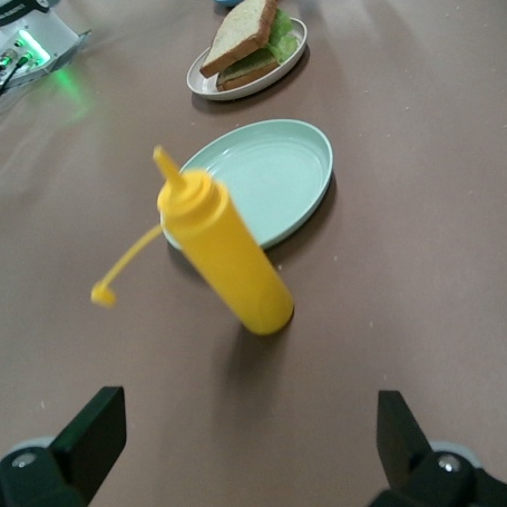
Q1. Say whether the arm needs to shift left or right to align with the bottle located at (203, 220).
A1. left

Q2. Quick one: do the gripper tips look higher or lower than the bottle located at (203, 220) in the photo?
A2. Lower.

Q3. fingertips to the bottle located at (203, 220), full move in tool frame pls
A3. Left by 1.4 in, up by 2.4 in, forward by 4.0 in.

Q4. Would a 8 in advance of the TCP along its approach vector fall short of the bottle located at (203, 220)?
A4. No.

